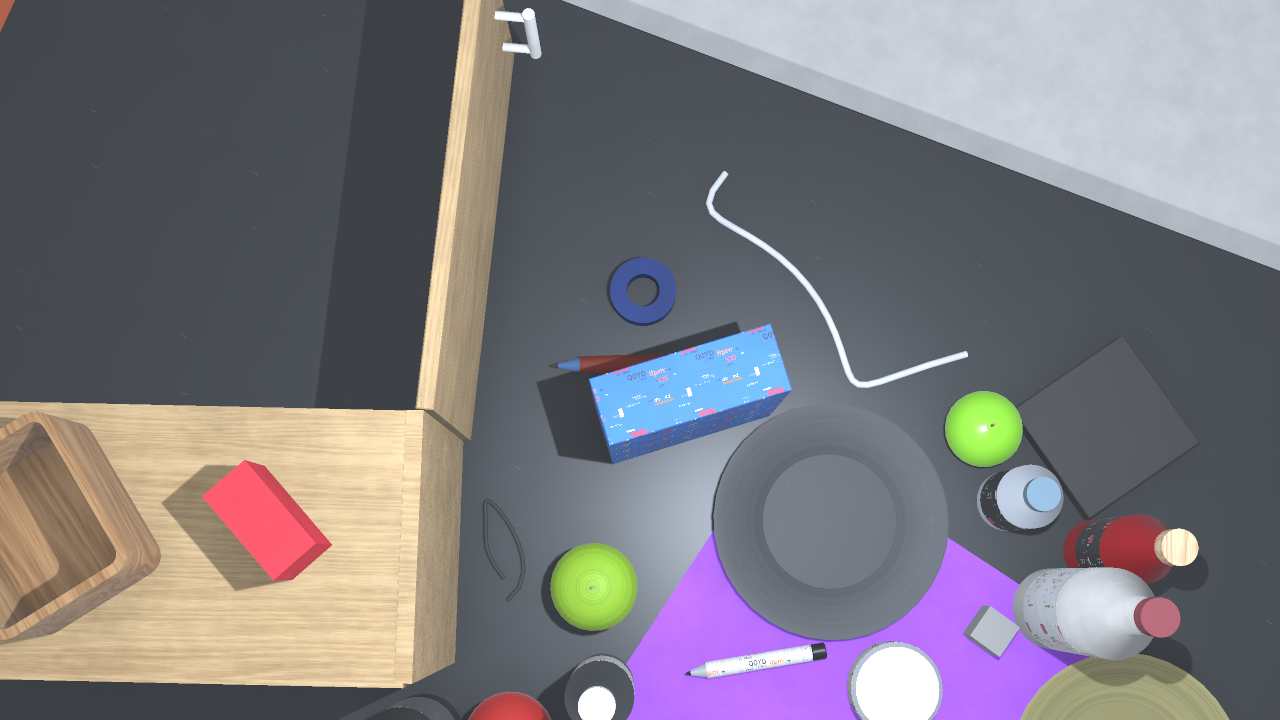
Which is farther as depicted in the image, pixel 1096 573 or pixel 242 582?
pixel 1096 573

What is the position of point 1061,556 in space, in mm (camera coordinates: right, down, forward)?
(404, 188, 1460)

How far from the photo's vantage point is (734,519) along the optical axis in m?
1.450

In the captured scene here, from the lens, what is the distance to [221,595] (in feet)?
3.848

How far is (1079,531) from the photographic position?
56.22 inches

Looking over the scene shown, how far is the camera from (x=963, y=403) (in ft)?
4.690

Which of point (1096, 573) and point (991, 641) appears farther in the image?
point (991, 641)

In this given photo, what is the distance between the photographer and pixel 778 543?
1.456 m

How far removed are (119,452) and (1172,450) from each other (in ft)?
3.124

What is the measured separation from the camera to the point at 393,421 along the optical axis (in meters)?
1.192

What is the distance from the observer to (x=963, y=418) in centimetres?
142.0

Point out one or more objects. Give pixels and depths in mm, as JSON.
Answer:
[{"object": "plate", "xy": [831, 521], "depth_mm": 1459}, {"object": "block", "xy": [267, 520], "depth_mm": 1119}]

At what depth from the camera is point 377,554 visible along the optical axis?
1.178 m

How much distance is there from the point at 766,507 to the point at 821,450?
76 mm

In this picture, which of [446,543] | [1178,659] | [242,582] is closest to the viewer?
[242,582]

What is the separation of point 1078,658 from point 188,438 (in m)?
0.840

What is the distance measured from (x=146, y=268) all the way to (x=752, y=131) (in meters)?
0.613

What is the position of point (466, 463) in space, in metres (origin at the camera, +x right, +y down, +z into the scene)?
(-0.167, 0.100, 1.470)
